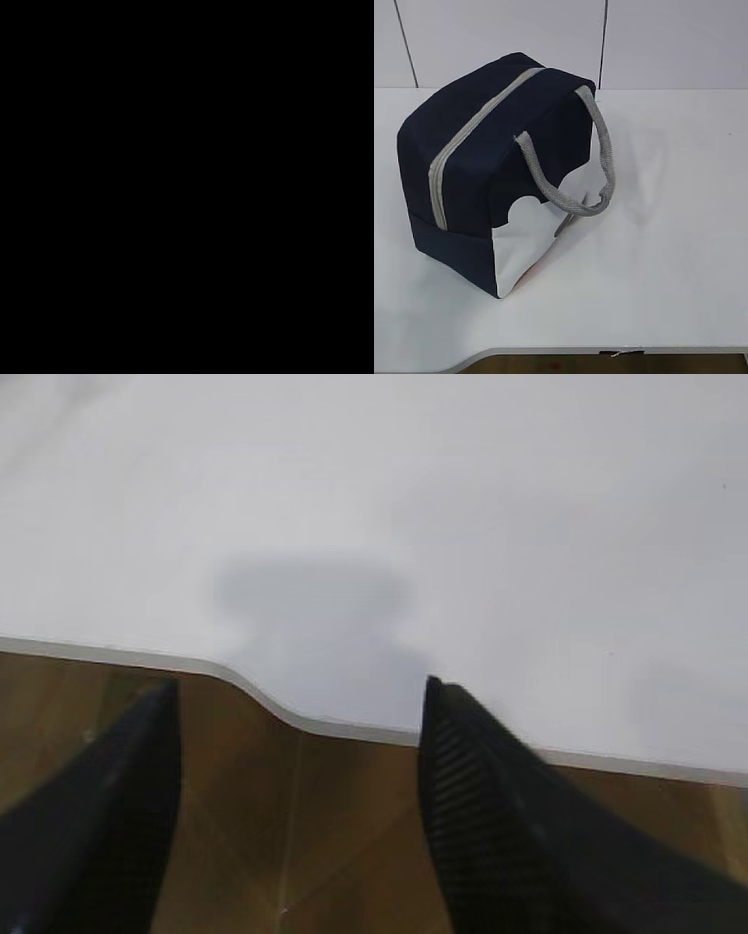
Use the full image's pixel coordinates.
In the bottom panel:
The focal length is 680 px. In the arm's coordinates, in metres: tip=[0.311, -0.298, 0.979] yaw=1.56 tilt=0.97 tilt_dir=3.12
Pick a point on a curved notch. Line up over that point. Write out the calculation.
Curved notch: pixel (262, 687)
Spot straight below the gripper: (281, 889)
Gap right in the picture ≈ -0.010 m
Gap up in the picture ≈ 0.091 m
Picture right, in the arm's axes = (cos(yaw), sin(yaw)) = (cos(1.56), sin(1.56)) = (0.011, 1.000)
Picture up, in the arm's axes = (-sin(yaw), cos(yaw)) = (-1.000, 0.011)
Move = gap right × picture right + gap up × picture up = -0.010 × (0.011, 1.000) + 0.091 × (-1.000, 0.011) = (-0.091, -0.009) m
New position = tip + move = (0.311, -0.298) + (-0.091, -0.009) = (0.220, -0.307) m
Length of the move = √((-0.091)² + (-0.009)²) = 0.091 m
Lined up to begin with (within 0.02 m)? 0.091 ≥ 0.02, so no
